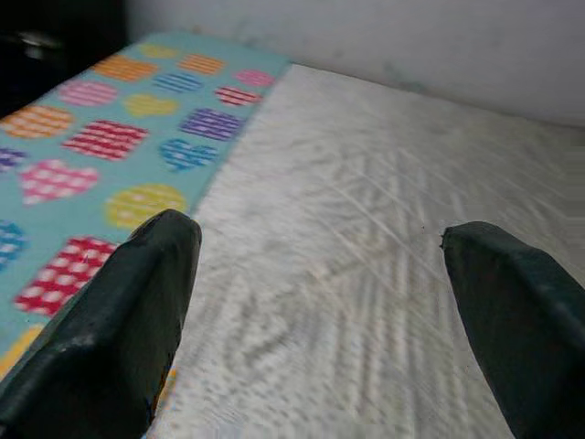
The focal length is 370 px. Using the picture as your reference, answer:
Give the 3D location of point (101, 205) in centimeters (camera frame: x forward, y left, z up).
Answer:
(64.3, 33.0, 1.6)

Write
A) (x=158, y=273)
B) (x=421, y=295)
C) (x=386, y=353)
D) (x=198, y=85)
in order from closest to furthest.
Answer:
(x=158, y=273) < (x=386, y=353) < (x=421, y=295) < (x=198, y=85)

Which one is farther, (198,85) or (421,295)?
(198,85)

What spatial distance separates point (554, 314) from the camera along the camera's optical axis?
62mm

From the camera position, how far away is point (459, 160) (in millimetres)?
987

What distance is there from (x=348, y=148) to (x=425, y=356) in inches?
21.82

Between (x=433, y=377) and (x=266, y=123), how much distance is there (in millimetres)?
701

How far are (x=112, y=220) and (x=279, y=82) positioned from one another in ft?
2.479

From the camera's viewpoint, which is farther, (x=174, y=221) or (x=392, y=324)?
(x=392, y=324)

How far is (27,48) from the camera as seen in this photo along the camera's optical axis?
1.123m

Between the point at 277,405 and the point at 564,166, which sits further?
the point at 564,166

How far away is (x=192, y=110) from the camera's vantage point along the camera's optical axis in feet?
3.109

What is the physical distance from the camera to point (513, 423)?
74 millimetres

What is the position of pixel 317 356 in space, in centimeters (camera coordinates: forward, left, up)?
(49.5, -3.3, -18.9)

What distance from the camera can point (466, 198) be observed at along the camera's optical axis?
848mm

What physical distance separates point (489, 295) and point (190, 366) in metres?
0.448

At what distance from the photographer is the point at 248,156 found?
83.5cm

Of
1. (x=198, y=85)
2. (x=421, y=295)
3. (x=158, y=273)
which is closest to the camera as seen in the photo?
(x=158, y=273)

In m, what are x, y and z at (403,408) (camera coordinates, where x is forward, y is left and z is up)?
(0.458, -0.137, -0.239)

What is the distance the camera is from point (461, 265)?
0.311 ft

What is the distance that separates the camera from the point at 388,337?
1.745ft

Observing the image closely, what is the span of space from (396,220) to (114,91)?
0.762m

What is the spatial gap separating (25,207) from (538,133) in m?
1.425
